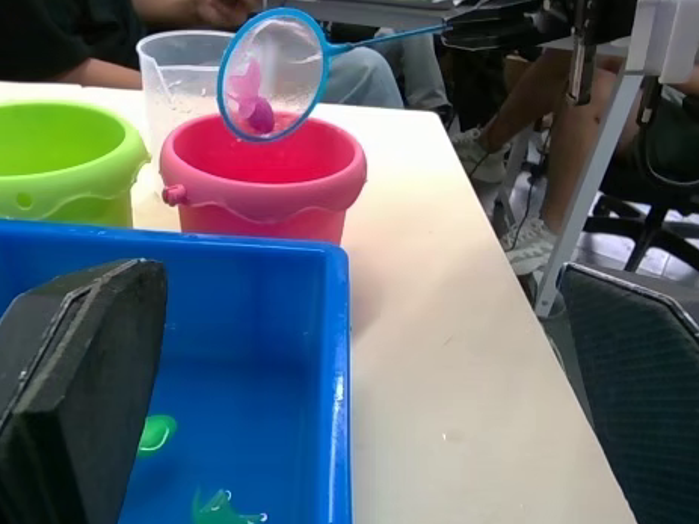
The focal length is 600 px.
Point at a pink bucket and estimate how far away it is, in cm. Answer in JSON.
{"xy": [293, 186], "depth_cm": 28.9}
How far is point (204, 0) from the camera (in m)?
1.113
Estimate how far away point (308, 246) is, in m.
0.266
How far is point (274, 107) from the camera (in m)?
0.333
